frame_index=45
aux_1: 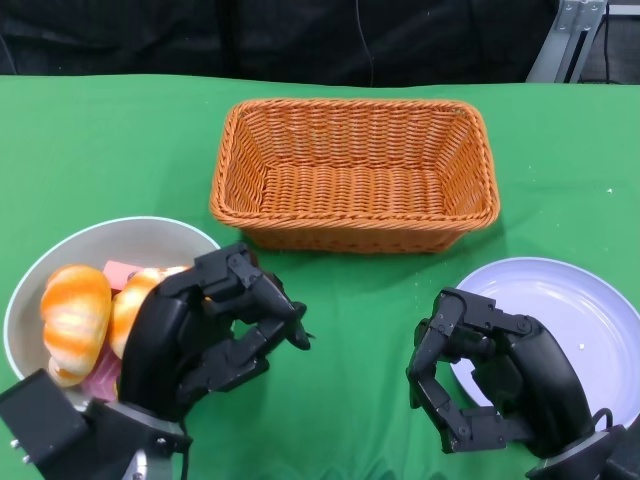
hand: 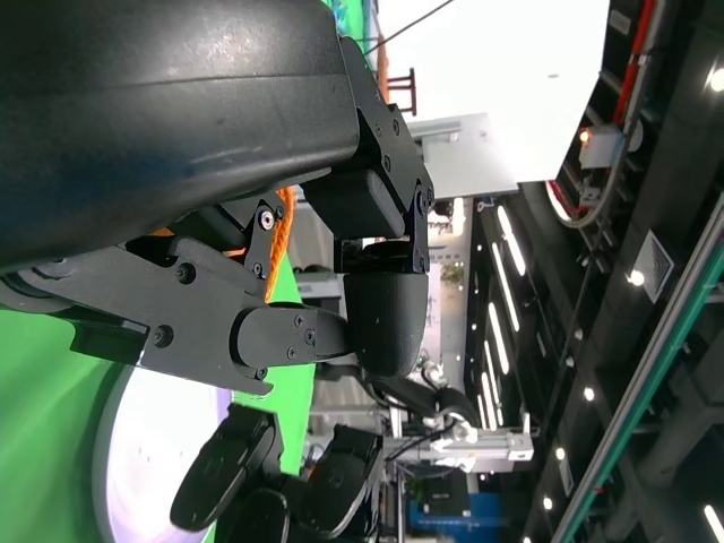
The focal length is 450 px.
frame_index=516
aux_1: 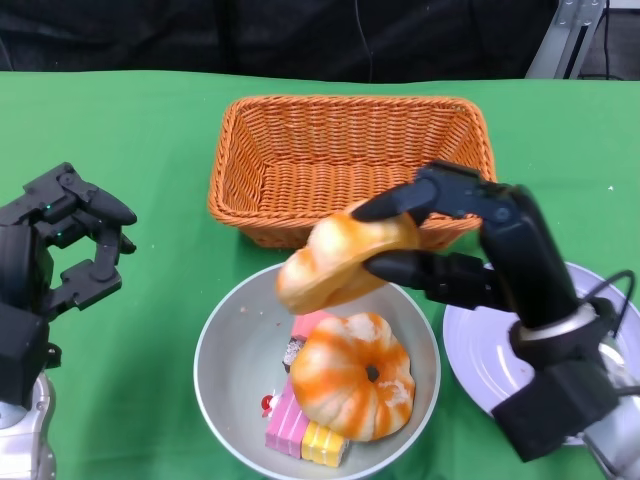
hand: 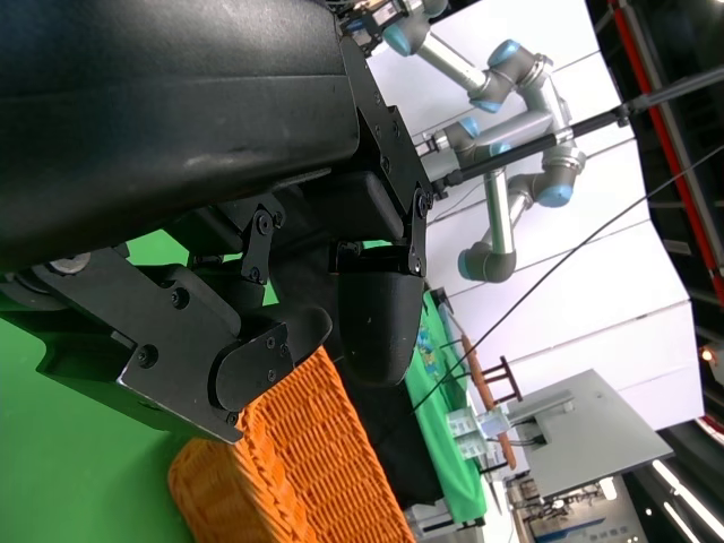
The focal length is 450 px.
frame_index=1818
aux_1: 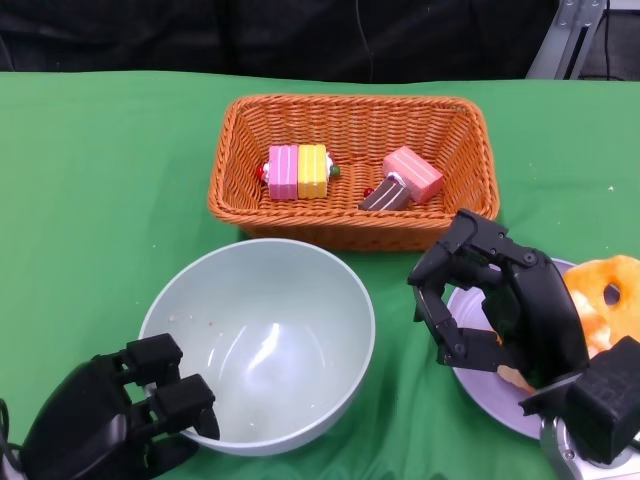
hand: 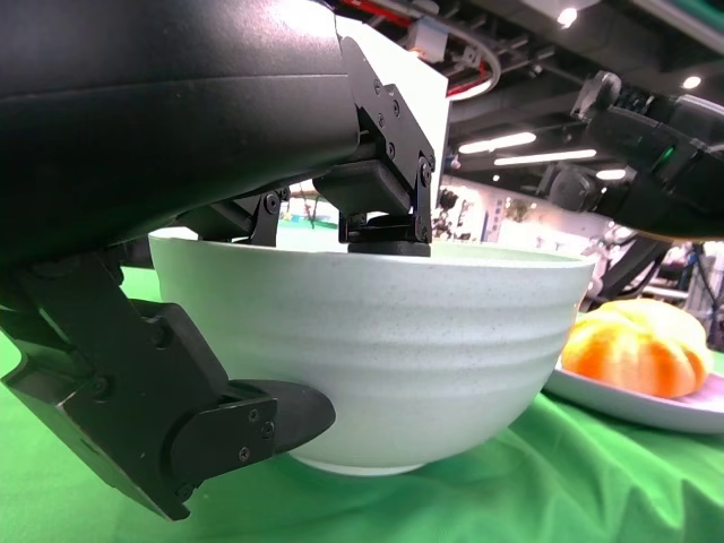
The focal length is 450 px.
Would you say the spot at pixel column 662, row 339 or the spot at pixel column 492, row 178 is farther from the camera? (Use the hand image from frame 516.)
the spot at pixel column 662, row 339
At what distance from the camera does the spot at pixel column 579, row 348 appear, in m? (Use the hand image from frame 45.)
5.35 m
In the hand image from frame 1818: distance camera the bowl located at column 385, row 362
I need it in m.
0.10 m
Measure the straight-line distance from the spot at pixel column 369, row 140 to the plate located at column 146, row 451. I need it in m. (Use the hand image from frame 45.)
0.34 m
